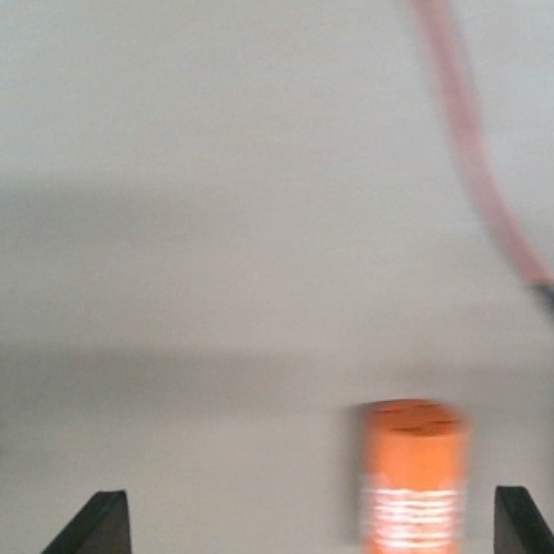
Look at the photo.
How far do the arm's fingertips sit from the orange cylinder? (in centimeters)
Roughly 14.0 cm

